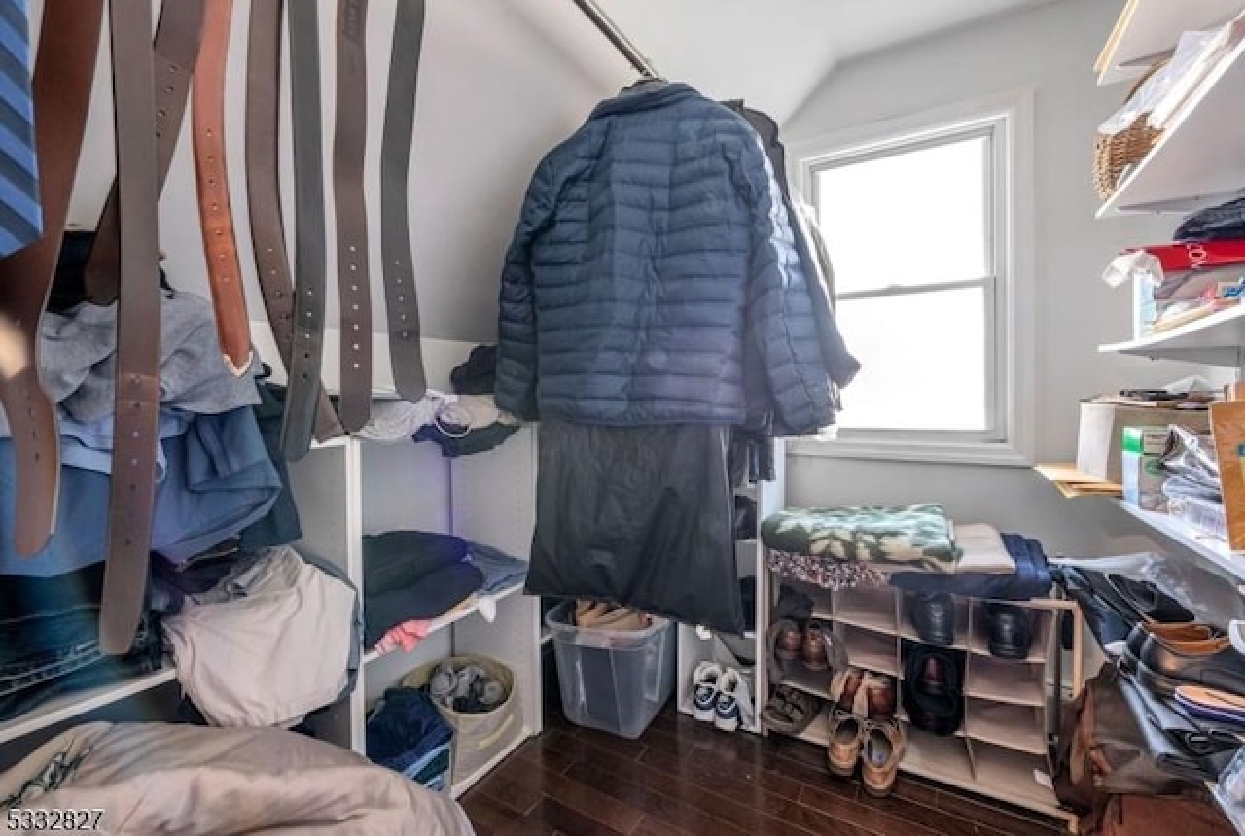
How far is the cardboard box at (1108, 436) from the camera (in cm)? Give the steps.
Opposite edges: (1078, 417), (1209, 429)
Physical span across the view ≈ 31.4 cm
Span in the image = sqrt((1209 - 1078)^2 + (429 - 417)^2) = 132 px
Focal length ≈ 560 px
Depth = focal length * physical span / span in the image = 560 * 31.4 / 132 = 133.2 cm
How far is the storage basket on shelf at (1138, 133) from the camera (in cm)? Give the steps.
Opposite edges: (1164, 60), (1102, 199)
Physical span across the view ≈ 31.9 cm
Span in the image = sqrt((1164 - 1102)^2 + (199 - 60)^2) = 152 px
Depth = focal length * physical span / span in the image = 560 * 31.9 / 152 = 117.5 cm
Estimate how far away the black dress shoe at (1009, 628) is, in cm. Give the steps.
Opposite edges: (1009, 604), (1009, 659)
Physical span across the view ≈ 14.9 cm
Span in the image = 659 - 604 = 55 px
Depth = focal length * physical span / span in the image = 560 * 14.9 / 55 = 151.7 cm
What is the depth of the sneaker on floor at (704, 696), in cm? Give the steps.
Opposite edges: (709, 661), (701, 721)
Physical span across the view ≈ 20.5 cm
Span in the image = sqrt((709 - 701)^2 + (721 - 661)^2) = 61 px
Depth = focal length * physical span / span in the image = 560 * 20.5 / 61 = 188.2 cm
